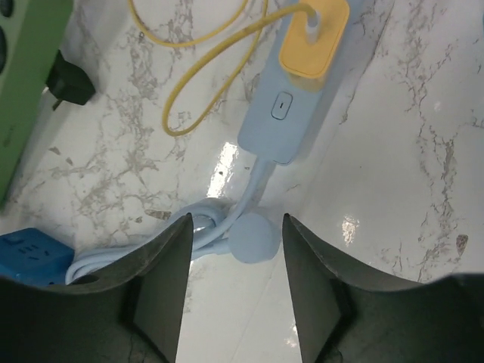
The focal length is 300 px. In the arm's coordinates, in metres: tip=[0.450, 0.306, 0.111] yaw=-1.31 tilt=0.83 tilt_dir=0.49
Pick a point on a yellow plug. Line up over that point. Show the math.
Yellow plug: pixel (306, 58)
Where the gripper would land: (266, 200)
Error right in the image ~ 0.034 m
Error up in the image ~ 0.086 m
Image right, in the arm's axes = (cos(yaw), sin(yaw)) = (cos(-1.31), sin(-1.31)) = (0.258, -0.966)
Image up, in the arm's axes = (-sin(yaw), cos(yaw)) = (0.966, 0.258)
Move = error right * image right + error up * image up = 0.034 * (0.258, -0.966) + 0.086 * (0.966, 0.258) = (0.092, -0.011) m
Target = tip + move = (0.450, 0.306) + (0.092, -0.011) = (0.542, 0.295) m
Distance to move = sqrt(0.092**2 + (-0.011)**2) = 0.093 m
Lined up already (within 0.02 m)? 0.093 >= 0.02, so no
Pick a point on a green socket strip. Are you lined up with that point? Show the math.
Green socket strip: pixel (32, 24)
Where the gripper would land: (266, 200)
Error right in the image ~ -0.156 m
Error up in the image ~ 0.130 m
Image right, in the arm's axes = (cos(yaw), sin(yaw)) = (cos(-1.31), sin(-1.31)) = (0.258, -0.966)
Image up, in the arm's axes = (-sin(yaw), cos(yaw)) = (0.966, 0.258)
Move = error right * image right + error up * image up = -0.156 * (0.258, -0.966) + 0.130 * (0.966, 0.258) = (0.085, 0.184) m
Target = tip + move = (0.450, 0.306) + (0.085, 0.184) = (0.535, 0.490) m
Distance to move = sqrt(0.085**2 + 0.184**2) = 0.203 m
Lined up (within 0.02 m)? 0.203 >= 0.02, so no
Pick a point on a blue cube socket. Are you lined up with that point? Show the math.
Blue cube socket: pixel (34, 259)
Where the gripper would land: (266, 200)
Error right in the image ~ -0.206 m
Error up in the image ~ -0.054 m
Image right, in the arm's axes = (cos(yaw), sin(yaw)) = (cos(-1.31), sin(-1.31)) = (0.258, -0.966)
Image up, in the arm's axes = (-sin(yaw), cos(yaw)) = (0.966, 0.258)
Move = error right * image right + error up * image up = -0.206 * (0.258, -0.966) + (-0.054) * (0.966, 0.258) = (-0.105, 0.185) m
Target = tip + move = (0.450, 0.306) + (-0.105, 0.185) = (0.345, 0.491) m
Distance to move = sqrt((-0.105)**2 + 0.185**2) = 0.213 m
Lined up (within 0.02 m)? 0.213 >= 0.02, so no
